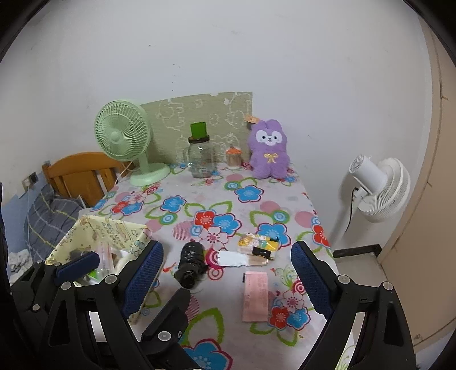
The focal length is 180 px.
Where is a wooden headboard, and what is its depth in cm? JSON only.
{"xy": [83, 174], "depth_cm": 78.3}
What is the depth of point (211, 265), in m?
0.314
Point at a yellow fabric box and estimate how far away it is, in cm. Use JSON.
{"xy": [114, 228], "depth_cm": 29.1}
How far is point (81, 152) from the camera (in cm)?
73.8
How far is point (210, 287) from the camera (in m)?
0.274
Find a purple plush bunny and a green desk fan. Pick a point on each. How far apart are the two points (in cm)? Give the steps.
Purple plush bunny: pixel (268, 149), depth: about 55.3 cm
Green desk fan: pixel (124, 137), depth: about 45.5 cm
Offset in the image plane: about 45.3 cm
Depth offset = 55.3 - 45.5 = 9.8 cm
Total distance = sqrt(offset in the image plane^2 + depth offset^2) = sqrt(45.3^2 + 9.8^2) = 46.3 cm
